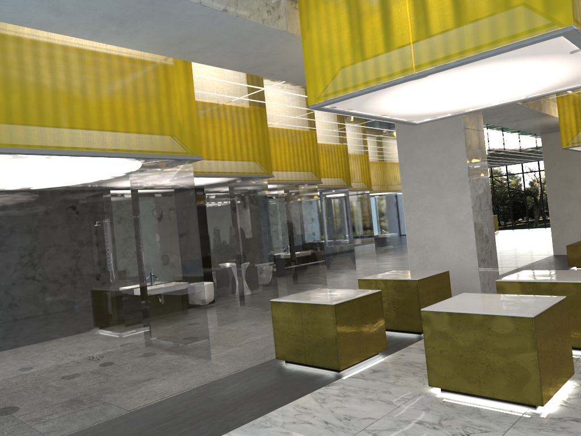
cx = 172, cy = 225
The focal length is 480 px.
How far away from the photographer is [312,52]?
6992 mm

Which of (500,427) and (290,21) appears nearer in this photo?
(500,427)

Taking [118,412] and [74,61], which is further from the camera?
[74,61]

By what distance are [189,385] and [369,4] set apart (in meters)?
6.16

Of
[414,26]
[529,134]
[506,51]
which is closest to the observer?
[506,51]

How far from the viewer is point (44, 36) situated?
24.4 feet

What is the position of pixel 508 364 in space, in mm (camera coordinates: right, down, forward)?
(4061, 1680, 5864)

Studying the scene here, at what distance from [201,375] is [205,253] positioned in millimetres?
8213

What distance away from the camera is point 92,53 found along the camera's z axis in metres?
7.98

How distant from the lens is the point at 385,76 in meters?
6.20

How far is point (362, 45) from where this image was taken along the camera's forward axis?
6406 millimetres

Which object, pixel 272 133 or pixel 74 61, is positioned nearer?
pixel 74 61

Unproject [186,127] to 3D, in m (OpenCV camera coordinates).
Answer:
(0.26, -1.86, 9.19)

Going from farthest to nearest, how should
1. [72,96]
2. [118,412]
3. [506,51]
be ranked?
[72,96] → [118,412] → [506,51]

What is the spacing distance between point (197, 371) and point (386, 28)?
6.12m

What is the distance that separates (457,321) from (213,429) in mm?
3446

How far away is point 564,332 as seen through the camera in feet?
21.0

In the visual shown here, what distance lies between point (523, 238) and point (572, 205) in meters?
13.2

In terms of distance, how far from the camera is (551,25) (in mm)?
4876

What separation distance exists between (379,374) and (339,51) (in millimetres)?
4899

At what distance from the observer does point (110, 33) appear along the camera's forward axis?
6776 mm

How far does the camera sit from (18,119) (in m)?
7.08

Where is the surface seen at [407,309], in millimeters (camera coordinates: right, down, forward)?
(4724, 1686, 9755)
